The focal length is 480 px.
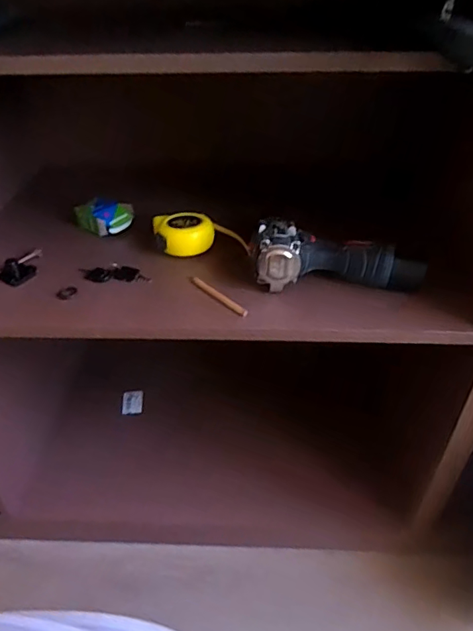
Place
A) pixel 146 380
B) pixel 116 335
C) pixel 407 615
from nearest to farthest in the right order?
pixel 116 335 → pixel 407 615 → pixel 146 380

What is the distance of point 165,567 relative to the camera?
79.1cm

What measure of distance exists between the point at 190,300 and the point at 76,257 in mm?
189

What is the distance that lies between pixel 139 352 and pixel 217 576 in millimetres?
461

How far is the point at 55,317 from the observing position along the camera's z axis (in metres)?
0.566

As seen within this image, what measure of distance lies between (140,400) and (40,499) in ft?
0.863

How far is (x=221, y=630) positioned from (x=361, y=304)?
0.578 metres

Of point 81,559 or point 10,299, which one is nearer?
point 10,299

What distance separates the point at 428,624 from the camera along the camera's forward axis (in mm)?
749

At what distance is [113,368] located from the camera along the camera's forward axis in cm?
103.5

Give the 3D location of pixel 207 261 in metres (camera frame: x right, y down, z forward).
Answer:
(-0.039, -0.073, 0.652)

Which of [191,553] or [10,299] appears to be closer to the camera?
[10,299]

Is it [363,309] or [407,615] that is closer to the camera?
[363,309]

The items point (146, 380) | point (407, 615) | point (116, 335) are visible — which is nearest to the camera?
point (116, 335)

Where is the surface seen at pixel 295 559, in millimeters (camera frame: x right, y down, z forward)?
(103, 426, 842)

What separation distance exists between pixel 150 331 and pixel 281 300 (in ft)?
0.548

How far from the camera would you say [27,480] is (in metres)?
0.848

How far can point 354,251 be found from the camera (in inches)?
22.77

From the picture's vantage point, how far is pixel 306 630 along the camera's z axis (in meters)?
0.785

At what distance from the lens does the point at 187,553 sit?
81.3cm

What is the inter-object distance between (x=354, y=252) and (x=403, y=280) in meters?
0.068

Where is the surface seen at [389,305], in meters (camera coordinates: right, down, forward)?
(0.187, -0.012, 0.587)

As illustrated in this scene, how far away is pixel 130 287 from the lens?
610 millimetres
